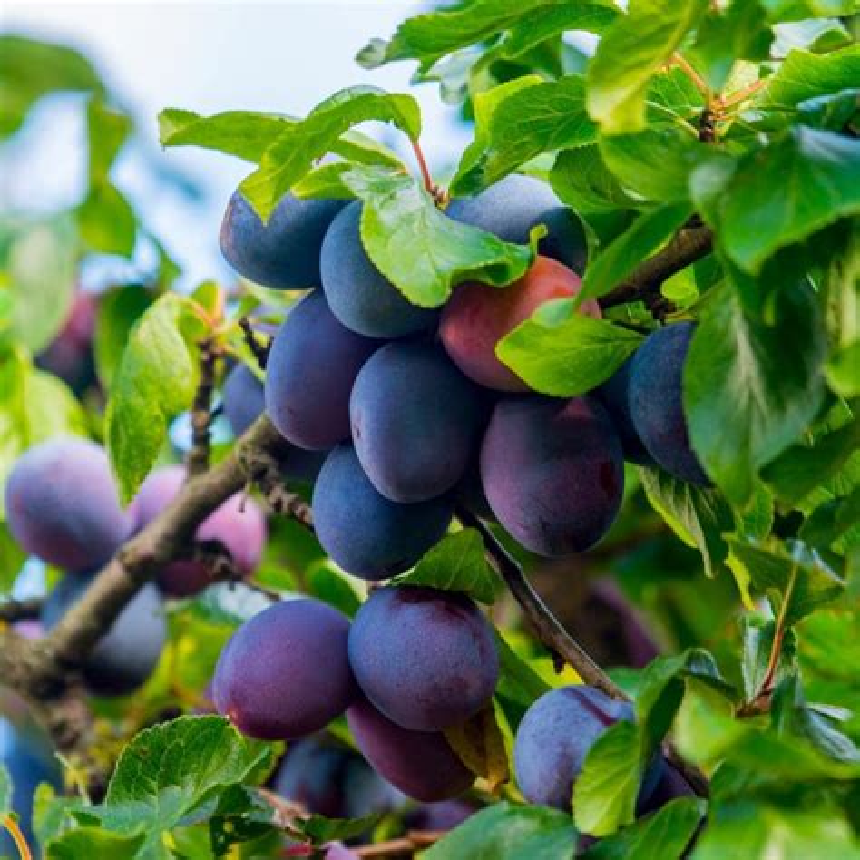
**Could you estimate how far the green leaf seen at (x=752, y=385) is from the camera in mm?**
About 593mm from the camera.

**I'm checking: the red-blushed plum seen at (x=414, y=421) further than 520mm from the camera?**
Yes.

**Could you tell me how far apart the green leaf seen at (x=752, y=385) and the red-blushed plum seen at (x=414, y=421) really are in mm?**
Best guess: 107mm.

